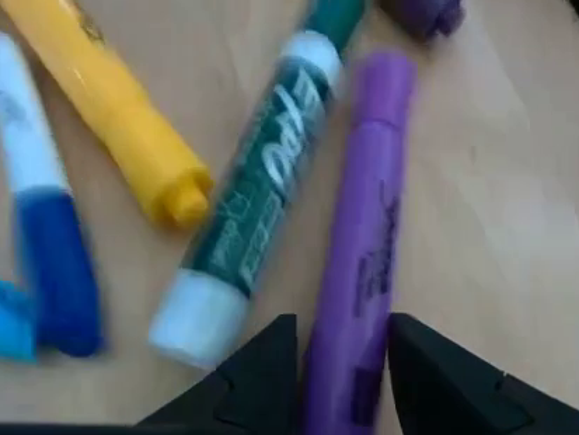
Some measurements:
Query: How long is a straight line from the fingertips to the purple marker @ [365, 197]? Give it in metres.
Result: 0.034 m
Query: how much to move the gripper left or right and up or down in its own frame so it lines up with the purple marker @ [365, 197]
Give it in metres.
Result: right by 0.008 m, then up by 0.032 m
